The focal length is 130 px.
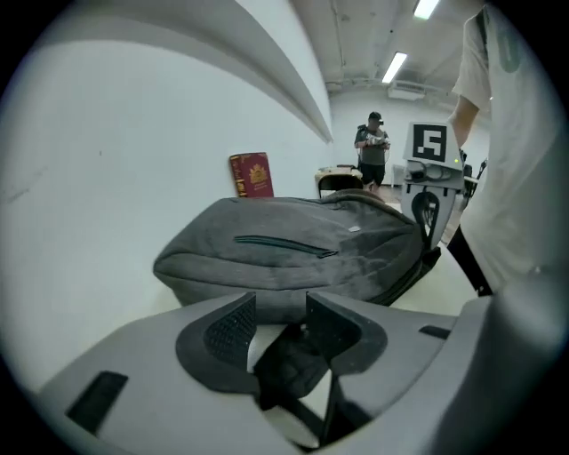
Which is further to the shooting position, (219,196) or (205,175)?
(219,196)

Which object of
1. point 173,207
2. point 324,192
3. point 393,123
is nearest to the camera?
point 173,207

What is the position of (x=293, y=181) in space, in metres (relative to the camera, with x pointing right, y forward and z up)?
(0.072, 1.001, 0.352)

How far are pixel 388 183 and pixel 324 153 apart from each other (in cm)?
198.5

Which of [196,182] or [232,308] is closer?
[232,308]

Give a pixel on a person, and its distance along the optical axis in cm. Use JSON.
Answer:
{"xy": [372, 143], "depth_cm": 147.8}

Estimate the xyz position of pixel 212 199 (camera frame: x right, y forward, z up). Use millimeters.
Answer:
(-215, 369, 84)

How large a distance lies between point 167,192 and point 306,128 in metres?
1.566

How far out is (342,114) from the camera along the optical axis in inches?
118.33

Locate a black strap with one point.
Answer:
(290, 369)

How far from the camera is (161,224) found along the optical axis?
0.240 meters

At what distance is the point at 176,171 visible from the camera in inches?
10.21

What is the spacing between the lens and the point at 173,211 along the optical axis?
26.6 centimetres

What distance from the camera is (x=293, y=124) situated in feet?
3.123

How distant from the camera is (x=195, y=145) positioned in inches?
11.47

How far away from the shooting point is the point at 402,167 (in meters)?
2.575

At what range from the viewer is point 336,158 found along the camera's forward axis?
3.437 m

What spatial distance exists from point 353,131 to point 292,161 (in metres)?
3.503

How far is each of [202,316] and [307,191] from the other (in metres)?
1.421
